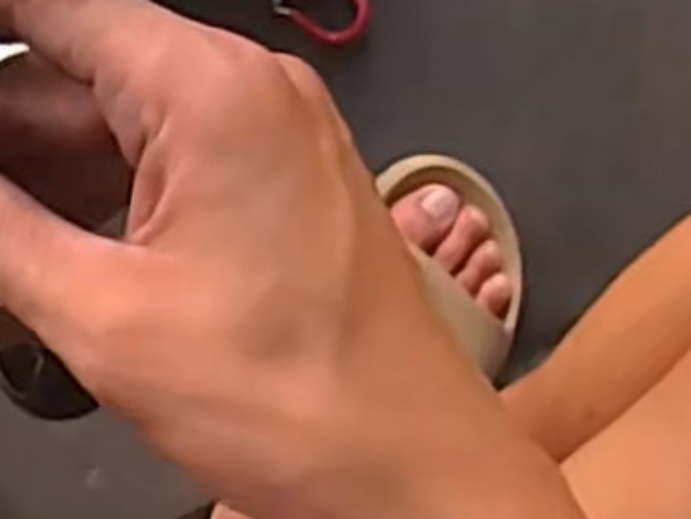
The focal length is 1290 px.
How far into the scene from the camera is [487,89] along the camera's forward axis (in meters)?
0.740

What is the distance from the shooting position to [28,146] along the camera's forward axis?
0.895ft

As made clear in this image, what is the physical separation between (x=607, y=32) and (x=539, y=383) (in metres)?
0.319

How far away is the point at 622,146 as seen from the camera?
74.7cm

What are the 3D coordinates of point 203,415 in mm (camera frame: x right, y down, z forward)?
(-26, 29, 238)

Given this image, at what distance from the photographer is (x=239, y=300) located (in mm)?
237

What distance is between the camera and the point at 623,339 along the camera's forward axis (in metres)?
0.465

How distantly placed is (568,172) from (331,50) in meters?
0.153

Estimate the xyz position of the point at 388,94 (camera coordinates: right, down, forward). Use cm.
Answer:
(2.4, -9.3, 72.6)

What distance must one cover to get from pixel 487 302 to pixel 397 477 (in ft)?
1.590

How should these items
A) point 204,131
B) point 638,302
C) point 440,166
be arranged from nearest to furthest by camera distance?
point 204,131 → point 638,302 → point 440,166

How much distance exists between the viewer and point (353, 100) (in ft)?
2.362

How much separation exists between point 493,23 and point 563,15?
4.1cm

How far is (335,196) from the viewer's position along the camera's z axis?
243 mm

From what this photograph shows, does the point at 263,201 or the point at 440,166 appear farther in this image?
the point at 440,166

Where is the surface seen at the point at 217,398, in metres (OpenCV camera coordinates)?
(-0.024, 0.026, 0.238)

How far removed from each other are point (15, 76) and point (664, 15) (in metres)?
0.551

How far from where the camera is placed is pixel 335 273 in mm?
240

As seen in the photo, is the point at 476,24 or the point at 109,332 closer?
the point at 109,332

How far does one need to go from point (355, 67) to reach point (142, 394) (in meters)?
0.500

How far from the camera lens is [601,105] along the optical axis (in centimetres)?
74.6

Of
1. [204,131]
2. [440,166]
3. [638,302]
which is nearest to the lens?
[204,131]

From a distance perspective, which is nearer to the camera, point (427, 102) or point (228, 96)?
point (228, 96)
